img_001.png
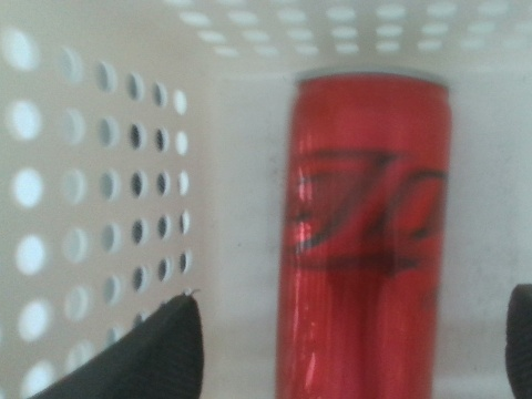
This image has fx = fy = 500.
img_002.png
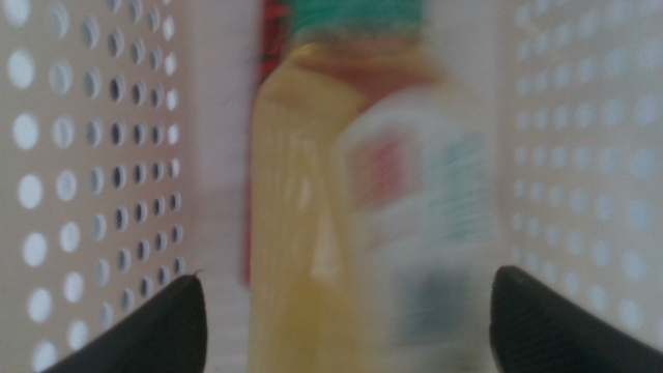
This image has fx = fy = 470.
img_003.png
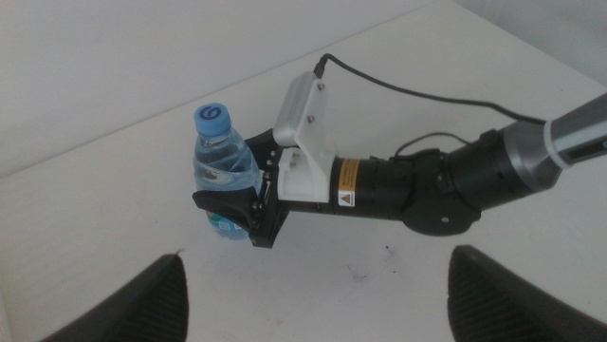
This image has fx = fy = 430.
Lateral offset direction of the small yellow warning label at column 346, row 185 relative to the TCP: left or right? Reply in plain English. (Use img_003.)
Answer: The side of the gripper that the small yellow warning label at column 346, row 185 is on is the right.
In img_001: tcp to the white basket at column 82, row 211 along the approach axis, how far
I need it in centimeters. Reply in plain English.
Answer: Counting only the direction the gripper points, the white basket at column 82, row 211 is ahead of the jaw tips by 2.6 cm.
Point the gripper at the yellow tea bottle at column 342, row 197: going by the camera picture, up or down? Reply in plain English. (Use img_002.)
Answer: In the wrist camera image, pointing straight at the yellow tea bottle at column 342, row 197 requires the gripper to move up.
